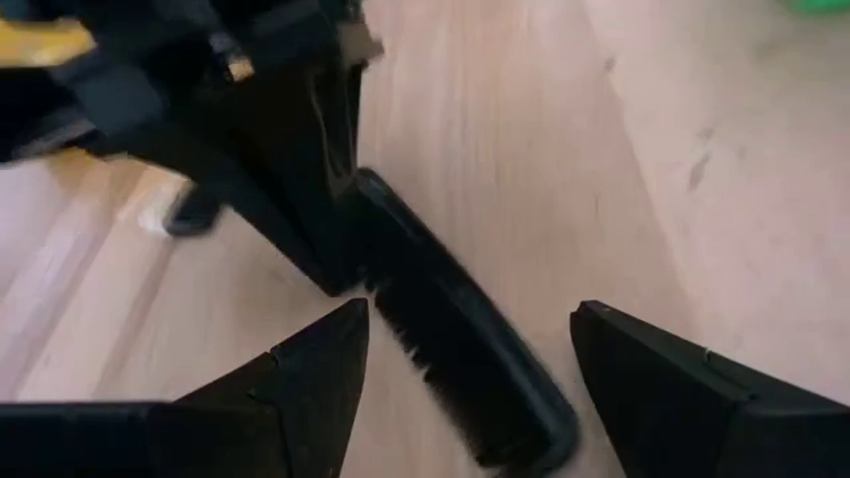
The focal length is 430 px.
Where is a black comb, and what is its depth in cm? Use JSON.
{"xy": [500, 397], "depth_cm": 10.9}
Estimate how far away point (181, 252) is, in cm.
18.1
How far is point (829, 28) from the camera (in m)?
0.149
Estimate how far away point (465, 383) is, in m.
0.114
